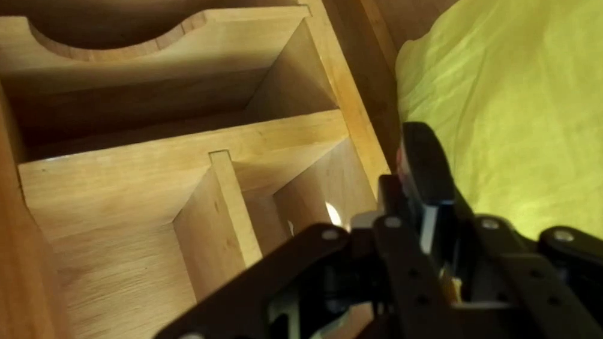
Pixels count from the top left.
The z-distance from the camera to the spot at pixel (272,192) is 0.37 m.
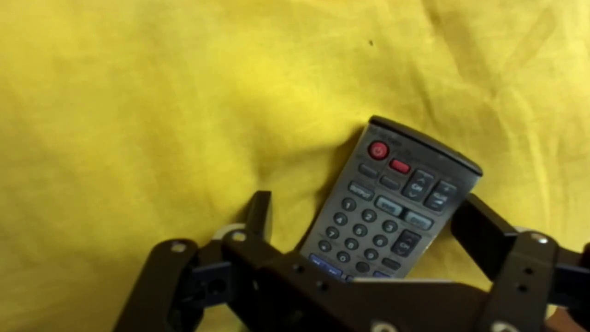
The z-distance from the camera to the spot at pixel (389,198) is 0.15 m.
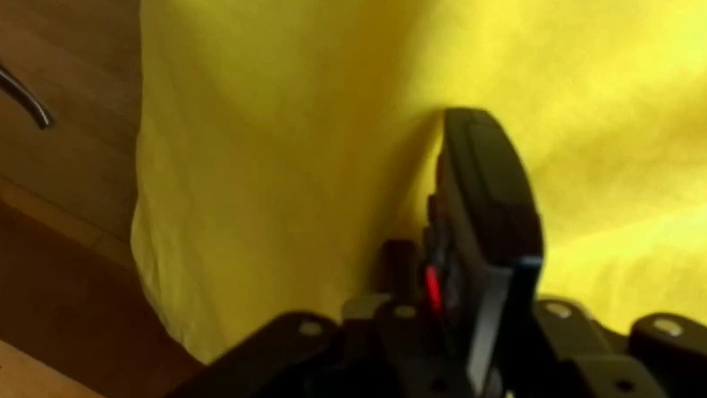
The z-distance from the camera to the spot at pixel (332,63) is 0.19 m.
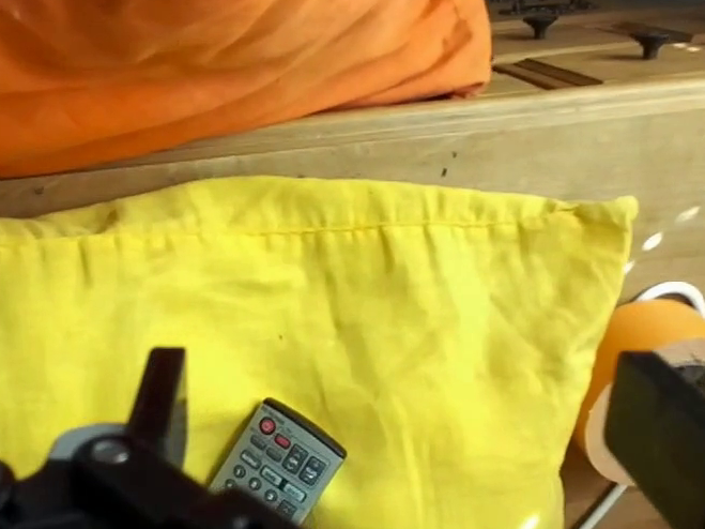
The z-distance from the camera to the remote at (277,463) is 0.40 m.
